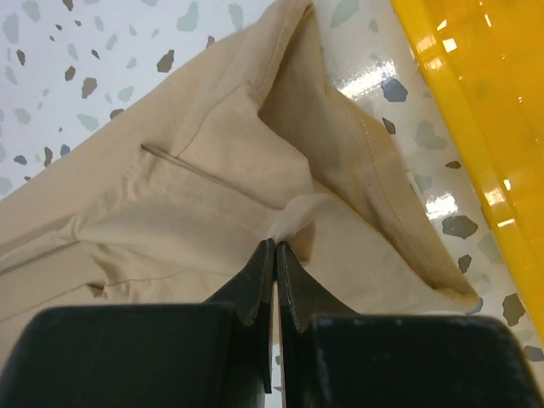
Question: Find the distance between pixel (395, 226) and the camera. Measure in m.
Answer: ~0.225 meters

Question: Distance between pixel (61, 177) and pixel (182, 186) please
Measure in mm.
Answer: ~122 millimeters

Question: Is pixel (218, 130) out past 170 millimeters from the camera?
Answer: yes

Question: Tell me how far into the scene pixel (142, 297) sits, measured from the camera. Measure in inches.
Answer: ~12.1 inches

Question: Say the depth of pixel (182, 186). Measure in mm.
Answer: ~259 millimeters

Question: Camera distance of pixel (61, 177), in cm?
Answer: ~29.2 centimeters

